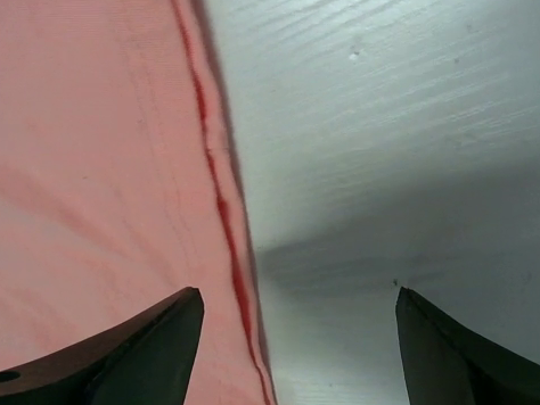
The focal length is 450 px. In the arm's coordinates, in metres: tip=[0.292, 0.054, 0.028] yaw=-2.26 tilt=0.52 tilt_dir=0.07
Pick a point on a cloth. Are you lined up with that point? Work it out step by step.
Cloth: at (98, 201)
Where the gripper would land: (317, 274)
Gap right in the image ~ -0.096 m
Gap up in the image ~ 0.014 m
Image right, in the arm's axes = (cos(yaw), sin(yaw)) = (cos(-2.26), sin(-2.26)) = (-0.636, -0.772)
Image up, in the arm's axes = (-sin(yaw), cos(yaw)) = (0.772, -0.636)
Move = gap right * image right + gap up * image up = -0.096 * (-0.636, -0.772) + 0.014 * (0.772, -0.636) = (0.072, 0.065) m
Goal = tip + move = (0.292, 0.054) + (0.072, 0.065) = (0.364, 0.119) m
Distance to move = sqrt(0.072**2 + 0.065**2) = 0.097 m
Lined up (within 0.02 m)? 0.097 >= 0.02, so no
